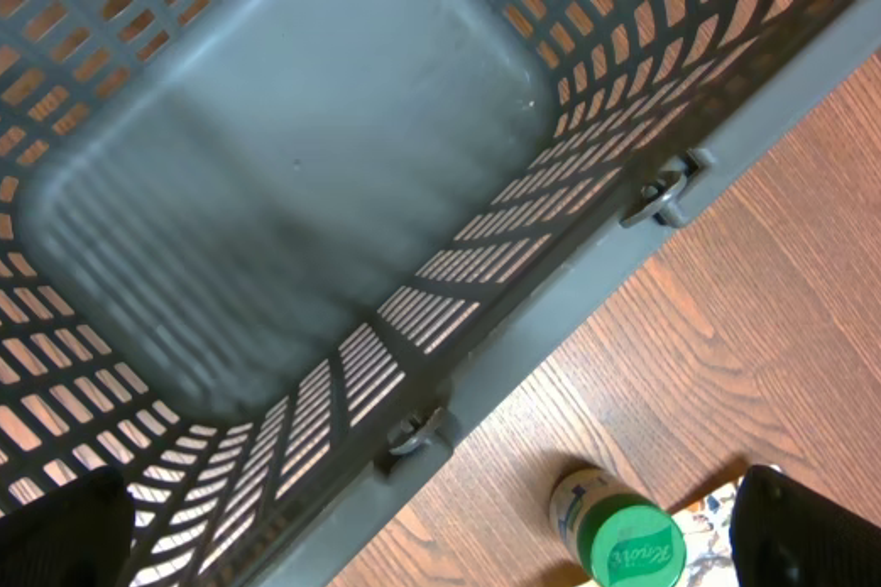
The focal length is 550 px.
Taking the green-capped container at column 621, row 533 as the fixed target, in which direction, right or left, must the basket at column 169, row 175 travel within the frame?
right
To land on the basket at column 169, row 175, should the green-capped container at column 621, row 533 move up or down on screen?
up
